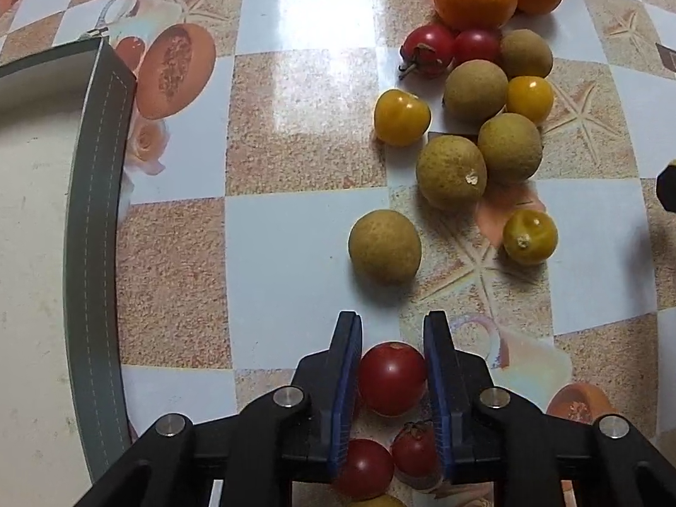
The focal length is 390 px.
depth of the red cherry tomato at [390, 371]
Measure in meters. around 0.117 m
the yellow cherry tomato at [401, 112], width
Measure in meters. around 0.020 m
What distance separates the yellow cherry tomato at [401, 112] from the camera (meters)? around 0.136 m
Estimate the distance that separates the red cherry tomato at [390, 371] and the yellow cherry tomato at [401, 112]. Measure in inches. around 3.5 in
